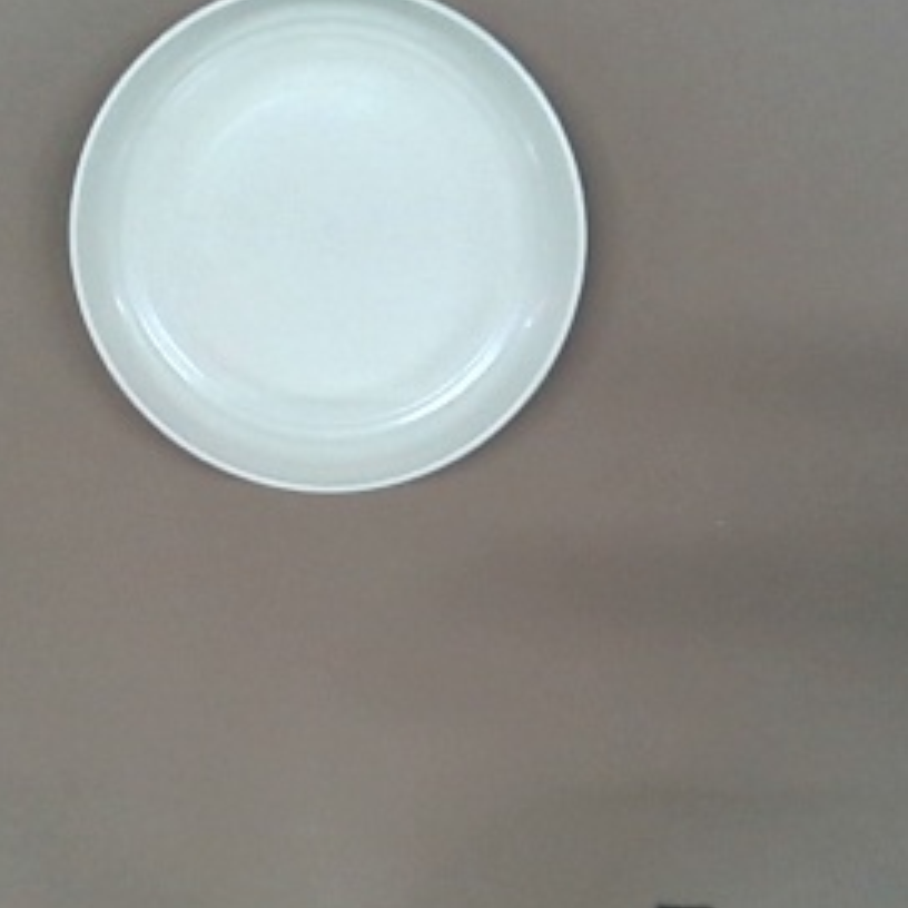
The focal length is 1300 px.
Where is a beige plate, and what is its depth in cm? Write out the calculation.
Location: (325, 232)
Edges: (68, 235), (585, 235)
Size in pixels = 585 - 68 = 517 px
True size: about 19.9 cm
Depth = focal length * true size / size in pixels = 1300 * 19.9 / 517 = 50.0 cm
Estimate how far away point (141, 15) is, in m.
0.493
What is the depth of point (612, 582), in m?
0.567
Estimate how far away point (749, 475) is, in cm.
55.0
